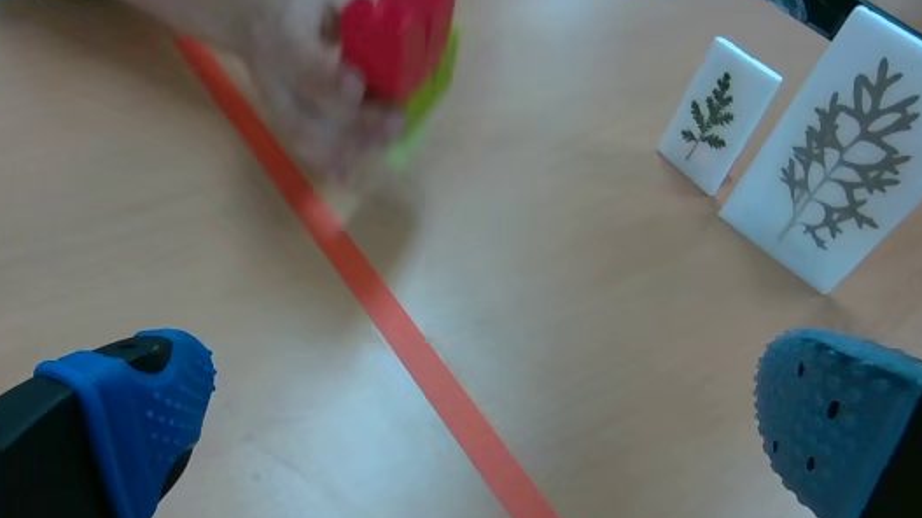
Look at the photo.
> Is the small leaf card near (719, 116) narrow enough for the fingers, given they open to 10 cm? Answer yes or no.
yes
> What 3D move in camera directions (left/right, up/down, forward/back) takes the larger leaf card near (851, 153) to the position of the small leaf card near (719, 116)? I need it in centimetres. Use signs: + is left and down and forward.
(4.9, -4.2, 6.7)
